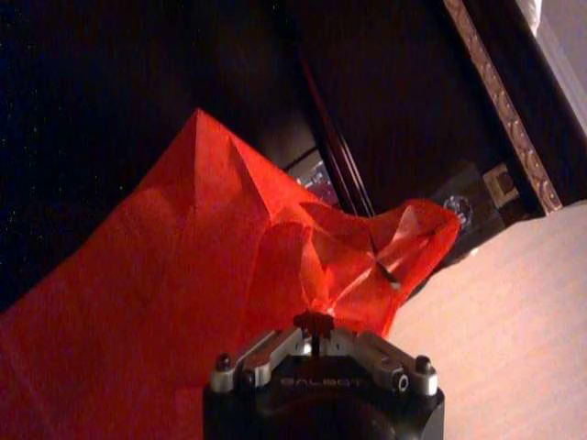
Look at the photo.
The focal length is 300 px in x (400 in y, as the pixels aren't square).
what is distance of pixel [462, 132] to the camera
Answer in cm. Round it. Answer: It's roughly 30 centimeters from the lens.
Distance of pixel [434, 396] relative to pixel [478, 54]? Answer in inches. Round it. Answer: It comes to 10 inches.
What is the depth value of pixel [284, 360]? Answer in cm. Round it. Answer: I'd estimate 15 centimeters.
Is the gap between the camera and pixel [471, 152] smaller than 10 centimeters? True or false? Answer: False.
